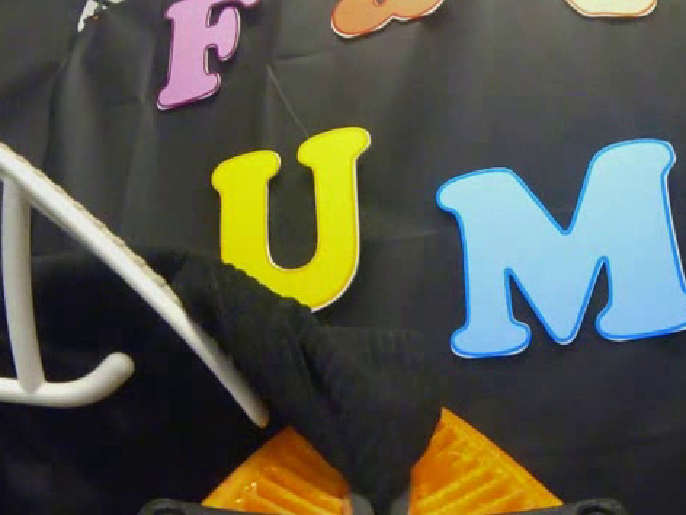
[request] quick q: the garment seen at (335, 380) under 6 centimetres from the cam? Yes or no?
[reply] no
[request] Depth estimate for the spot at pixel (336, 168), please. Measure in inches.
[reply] 27.4 inches
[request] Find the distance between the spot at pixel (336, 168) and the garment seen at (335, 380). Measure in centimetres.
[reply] 60.7 centimetres
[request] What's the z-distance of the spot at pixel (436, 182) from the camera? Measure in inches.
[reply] 24.7 inches
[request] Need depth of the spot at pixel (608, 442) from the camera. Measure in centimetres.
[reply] 49.6 centimetres
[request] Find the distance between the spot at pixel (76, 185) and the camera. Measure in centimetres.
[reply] 89.1 centimetres
